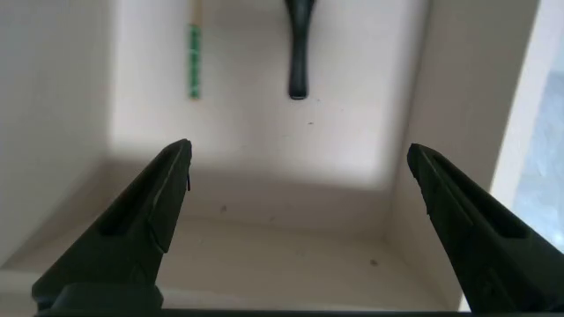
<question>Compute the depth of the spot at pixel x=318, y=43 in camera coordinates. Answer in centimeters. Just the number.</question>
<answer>30.8</answer>
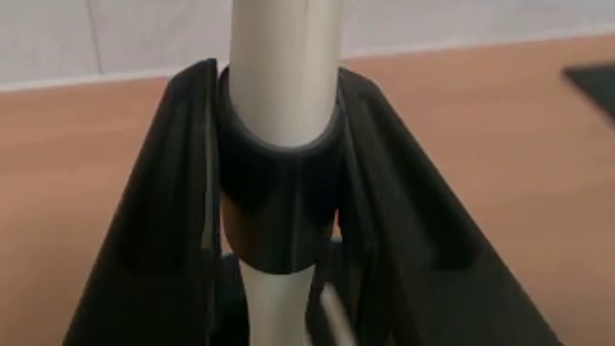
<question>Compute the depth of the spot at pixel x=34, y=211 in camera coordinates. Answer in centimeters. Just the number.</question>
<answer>50.8</answer>
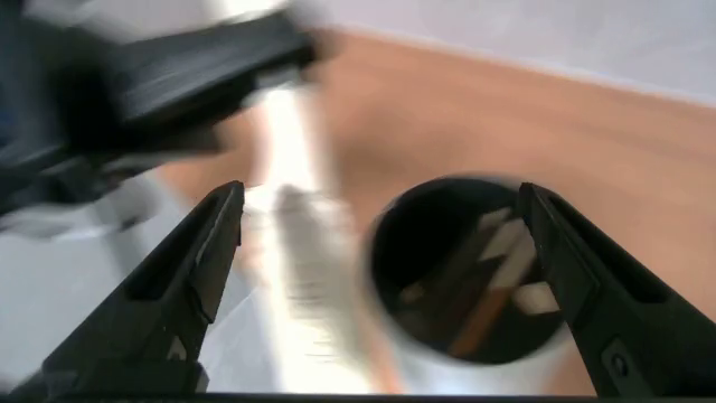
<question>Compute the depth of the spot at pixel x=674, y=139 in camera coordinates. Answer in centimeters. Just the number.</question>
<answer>52.0</answer>
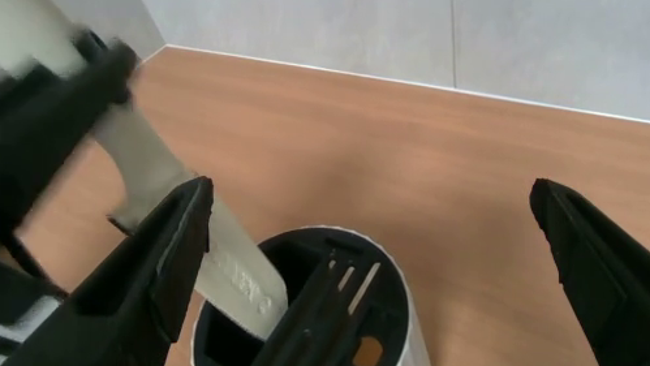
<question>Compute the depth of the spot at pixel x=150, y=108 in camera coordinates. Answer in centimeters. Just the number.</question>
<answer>96.7</answer>
